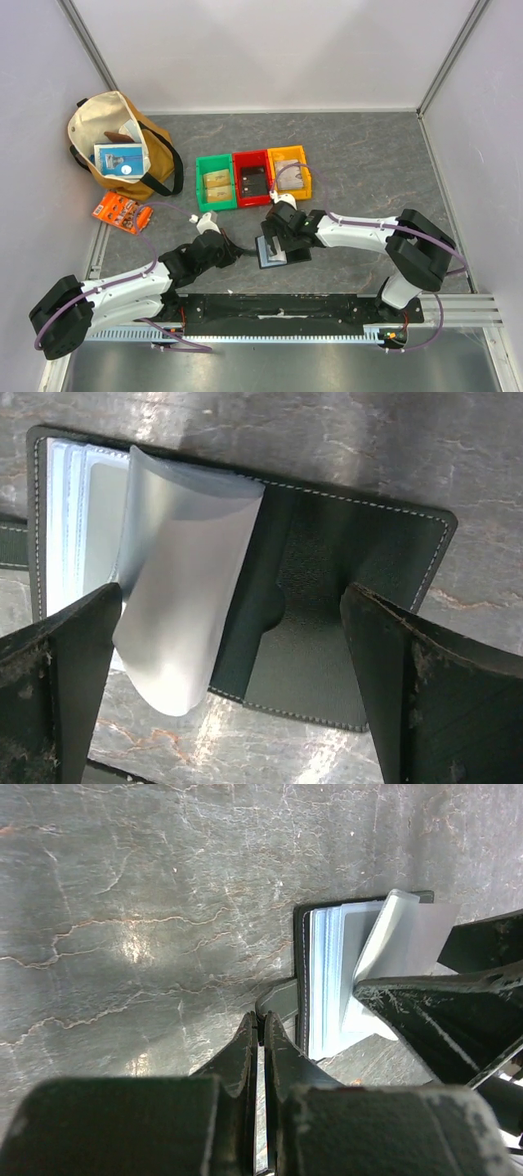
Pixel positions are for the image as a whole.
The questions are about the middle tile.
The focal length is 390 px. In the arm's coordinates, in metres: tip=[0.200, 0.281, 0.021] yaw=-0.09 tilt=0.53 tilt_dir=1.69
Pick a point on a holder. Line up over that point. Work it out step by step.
Holder: pixel (230, 595)
Spot straight below the gripper: (229, 592)
Gap right in the image ≈ 0.001 m
Gap up in the image ≈ 0.000 m
Image right, in the arm's axes = (cos(yaw), sin(yaw)) = (cos(-0.09), sin(-0.09)) = (0.996, -0.090)
Image up, in the arm's axes = (-sin(yaw), cos(yaw)) = (0.090, 0.996)
Move = gap right × image right + gap up × image up = 0.001 × (0.996, -0.090) + 0.000 × (0.090, 0.996) = (0.001, 0.000) m
Target = tip + move = (0.200, 0.281) + (0.001, 0.000) = (0.201, 0.281) m
Distance to move = √(0.001² + 0.000²) = 0.001 m
Lined up to begin with (within 0.02 m)? 0.001 < 0.02, so yes
